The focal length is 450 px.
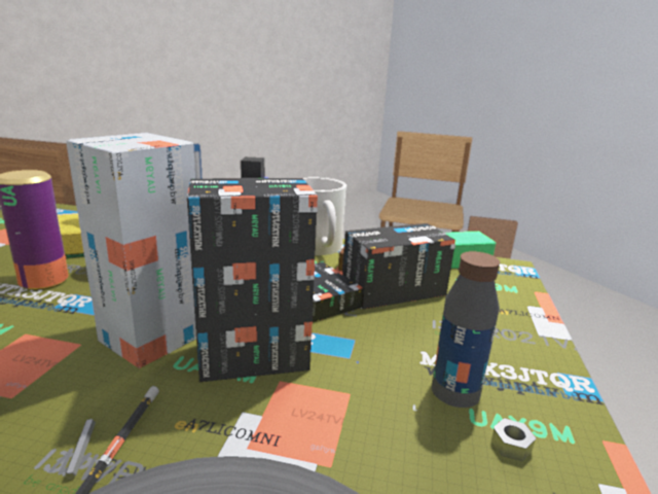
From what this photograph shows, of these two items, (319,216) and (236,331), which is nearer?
(236,331)

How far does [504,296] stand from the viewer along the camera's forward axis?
582mm

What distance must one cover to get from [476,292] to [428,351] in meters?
0.130

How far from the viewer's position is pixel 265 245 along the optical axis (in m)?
0.364

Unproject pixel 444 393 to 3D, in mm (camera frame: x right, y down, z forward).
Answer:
(99, 125, 387)

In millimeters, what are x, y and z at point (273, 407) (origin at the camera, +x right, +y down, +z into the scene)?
(-45, 132, 374)

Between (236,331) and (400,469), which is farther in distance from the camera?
(236,331)

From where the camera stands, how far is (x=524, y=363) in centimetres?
44.8

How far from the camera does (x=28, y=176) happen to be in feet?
1.647

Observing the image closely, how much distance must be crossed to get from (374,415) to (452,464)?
71 mm

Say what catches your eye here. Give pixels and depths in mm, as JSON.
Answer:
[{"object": "bottle", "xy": [467, 331], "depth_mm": 359}, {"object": "box", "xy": [252, 275], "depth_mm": 371}, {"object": "cube", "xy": [253, 167], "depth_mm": 645}, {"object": "can", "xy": [33, 228], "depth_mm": 509}]

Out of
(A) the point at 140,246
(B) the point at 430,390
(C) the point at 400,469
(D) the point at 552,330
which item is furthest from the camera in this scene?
(D) the point at 552,330

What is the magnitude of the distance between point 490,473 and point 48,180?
1.736 ft

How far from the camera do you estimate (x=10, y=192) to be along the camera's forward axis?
0.489 m

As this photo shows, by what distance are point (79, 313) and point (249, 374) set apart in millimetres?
223

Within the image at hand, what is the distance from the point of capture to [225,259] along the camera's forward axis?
36.1 centimetres

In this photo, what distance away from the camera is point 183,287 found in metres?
0.428

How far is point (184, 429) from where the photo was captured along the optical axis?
1.137 feet
